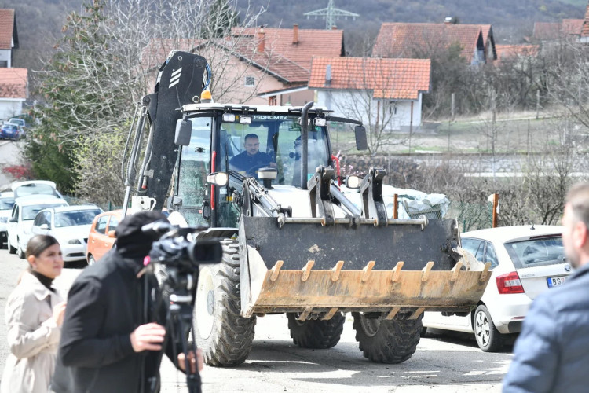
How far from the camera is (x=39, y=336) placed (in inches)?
199

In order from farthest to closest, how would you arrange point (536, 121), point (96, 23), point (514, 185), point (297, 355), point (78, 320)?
point (536, 121)
point (96, 23)
point (514, 185)
point (297, 355)
point (78, 320)

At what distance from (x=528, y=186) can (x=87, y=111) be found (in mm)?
16066

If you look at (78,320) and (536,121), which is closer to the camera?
(78,320)

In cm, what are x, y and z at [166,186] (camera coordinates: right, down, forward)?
(-180, -14, 1266)

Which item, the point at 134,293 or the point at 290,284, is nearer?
the point at 134,293

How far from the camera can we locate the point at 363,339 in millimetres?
10742

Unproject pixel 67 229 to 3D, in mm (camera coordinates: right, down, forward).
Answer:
(-5809, 836, 23172)

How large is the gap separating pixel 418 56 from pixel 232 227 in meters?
66.2

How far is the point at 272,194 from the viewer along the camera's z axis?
10.3 metres

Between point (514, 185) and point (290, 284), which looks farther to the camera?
point (514, 185)

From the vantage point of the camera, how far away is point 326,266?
966 cm

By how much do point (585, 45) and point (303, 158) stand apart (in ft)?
65.7

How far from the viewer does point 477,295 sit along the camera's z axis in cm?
949

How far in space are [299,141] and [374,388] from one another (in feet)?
11.0

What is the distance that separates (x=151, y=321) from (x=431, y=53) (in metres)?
73.0

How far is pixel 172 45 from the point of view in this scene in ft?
84.4

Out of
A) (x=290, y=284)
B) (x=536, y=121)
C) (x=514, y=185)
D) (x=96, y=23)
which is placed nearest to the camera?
(x=290, y=284)

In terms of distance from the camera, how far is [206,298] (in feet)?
32.6

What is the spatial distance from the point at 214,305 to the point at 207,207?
150 centimetres

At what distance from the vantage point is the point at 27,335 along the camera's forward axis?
5.07 meters

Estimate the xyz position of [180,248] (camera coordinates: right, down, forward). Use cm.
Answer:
(-53, 24, 416)

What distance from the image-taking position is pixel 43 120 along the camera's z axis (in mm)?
35094
